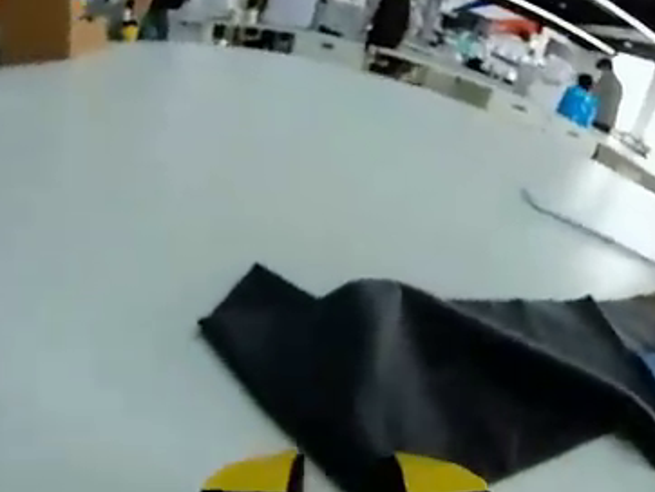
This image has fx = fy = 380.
The scene depth at the dark grey sleeve at pixel (453, 373) is 6.1 inches.
In the real scene, pixel (348, 18) and the dark grey sleeve at pixel (453, 373) are separated by 88.1 inches, point to point.
From the camera's viewpoint, the closer of pixel (134, 281) and pixel (545, 9) is pixel (134, 281).
Comparing pixel (348, 18) with pixel (474, 152), the object at greater depth is pixel (348, 18).
The front-to-back separation from pixel (389, 440) back to pixel (290, 236) is 4.3 inches.
The estimated depth of pixel (380, 38) from the camera is 76.1 inches.
